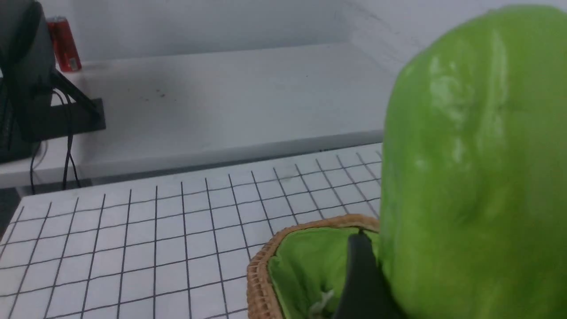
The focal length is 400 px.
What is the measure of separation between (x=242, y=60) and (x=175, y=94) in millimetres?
330

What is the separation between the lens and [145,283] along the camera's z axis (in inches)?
20.33

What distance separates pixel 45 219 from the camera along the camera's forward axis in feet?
2.024

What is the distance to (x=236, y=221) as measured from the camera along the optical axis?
2.030ft

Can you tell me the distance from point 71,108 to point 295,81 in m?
0.572

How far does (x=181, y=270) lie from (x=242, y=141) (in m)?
0.358

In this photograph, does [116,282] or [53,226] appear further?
[53,226]

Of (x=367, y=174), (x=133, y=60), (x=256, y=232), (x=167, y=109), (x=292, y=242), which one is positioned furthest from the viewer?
(x=133, y=60)

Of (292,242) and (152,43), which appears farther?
(152,43)

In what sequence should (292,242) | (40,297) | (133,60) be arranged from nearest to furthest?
(292,242), (40,297), (133,60)

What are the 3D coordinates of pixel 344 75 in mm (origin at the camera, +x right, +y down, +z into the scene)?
(157, -272, 1192)

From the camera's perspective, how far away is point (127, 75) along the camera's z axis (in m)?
1.168

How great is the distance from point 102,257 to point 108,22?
0.922 meters

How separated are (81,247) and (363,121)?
0.621 meters

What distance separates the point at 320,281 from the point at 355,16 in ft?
3.753

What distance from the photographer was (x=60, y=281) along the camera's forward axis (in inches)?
20.29

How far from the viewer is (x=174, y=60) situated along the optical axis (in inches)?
51.03

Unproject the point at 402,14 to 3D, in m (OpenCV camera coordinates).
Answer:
(0.298, -0.411, 1.088)

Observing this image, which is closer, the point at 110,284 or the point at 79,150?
the point at 110,284

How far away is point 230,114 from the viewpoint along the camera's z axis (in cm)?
95.0

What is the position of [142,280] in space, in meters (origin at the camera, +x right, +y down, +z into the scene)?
(-0.192, 0.146, 0.520)

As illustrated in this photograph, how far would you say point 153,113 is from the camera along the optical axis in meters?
0.951

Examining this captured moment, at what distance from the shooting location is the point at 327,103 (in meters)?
1.012
